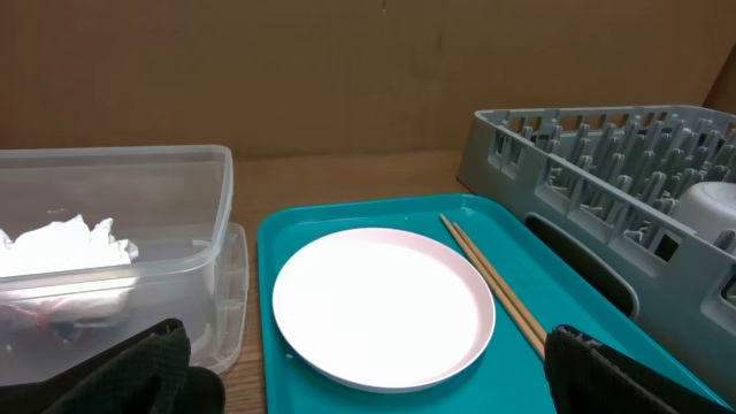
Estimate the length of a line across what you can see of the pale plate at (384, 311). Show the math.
Actual size ≈ 18.1 cm
Opposite edges: (274, 309), (493, 309)
Apparent size = 493 - 274 = 219 px
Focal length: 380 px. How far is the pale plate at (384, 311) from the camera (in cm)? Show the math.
Distance = focal length · actual size / apparent size = 380 · 18.1 / 219 = 31.4 cm
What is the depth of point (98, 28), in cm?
46.2
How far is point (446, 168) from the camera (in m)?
0.61
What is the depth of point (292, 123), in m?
0.58
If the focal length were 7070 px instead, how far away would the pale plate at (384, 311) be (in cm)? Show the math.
Distance = focal length · actual size / apparent size = 7070 · 18.1 / 219 = 584.3 cm
